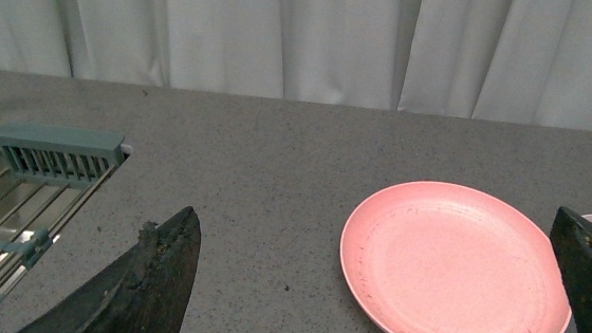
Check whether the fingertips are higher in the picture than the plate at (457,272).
Yes.
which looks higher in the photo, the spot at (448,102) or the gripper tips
The spot at (448,102).
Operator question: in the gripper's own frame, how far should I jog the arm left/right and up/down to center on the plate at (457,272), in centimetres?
Right by 12.0 centimetres, down by 26.8 centimetres.
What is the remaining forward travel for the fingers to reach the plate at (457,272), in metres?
About 0.233 metres.
